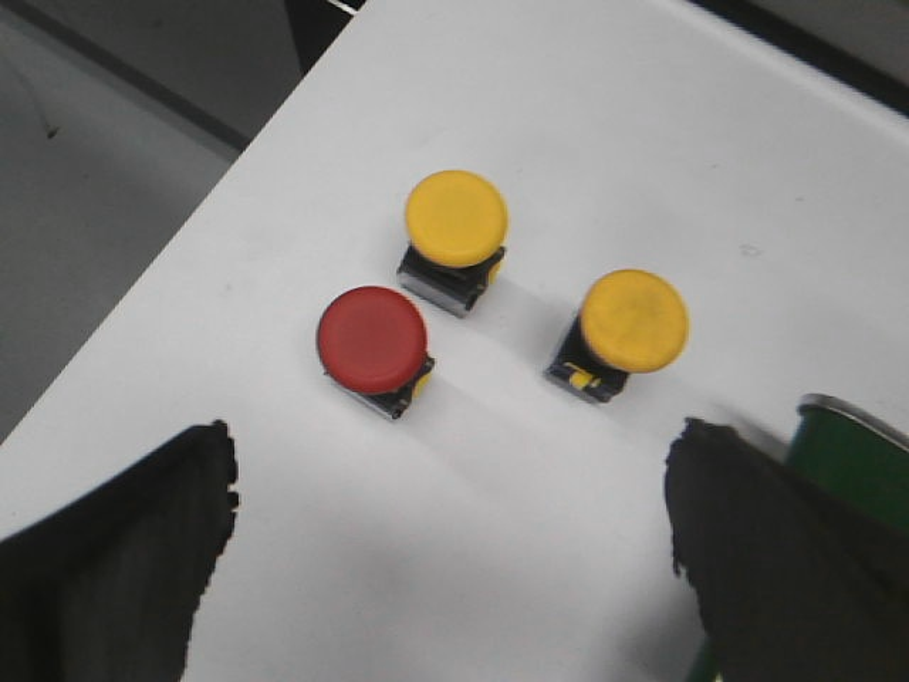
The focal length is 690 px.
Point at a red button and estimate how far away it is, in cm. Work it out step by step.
Position in the image: (371, 337)
Opposite edges: (317, 340), (426, 340)
Size in pixels = 426 - 317 = 109 px
True size ≈ 3.7 cm
Distance from the camera = focal length · true size / size in pixels = 690 · 3.7 / 109 = 23.4 cm
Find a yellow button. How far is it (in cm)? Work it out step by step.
Position in the image: (456, 209)
Opposite edges: (406, 218), (507, 218)
Size in pixels = 507 - 406 = 101 px
True size ≈ 3.7 cm
Distance from the camera = focal length · true size / size in pixels = 690 · 3.7 / 101 = 25.3 cm
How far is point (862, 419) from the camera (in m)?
0.245
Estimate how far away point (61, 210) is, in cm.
107.4
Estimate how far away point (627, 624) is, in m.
0.286
